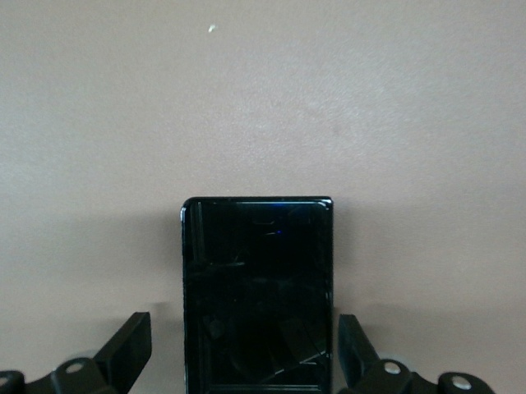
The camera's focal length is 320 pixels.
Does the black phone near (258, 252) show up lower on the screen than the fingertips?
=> no
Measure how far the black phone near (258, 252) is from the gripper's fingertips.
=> 4.3 cm
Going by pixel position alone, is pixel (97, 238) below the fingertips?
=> no
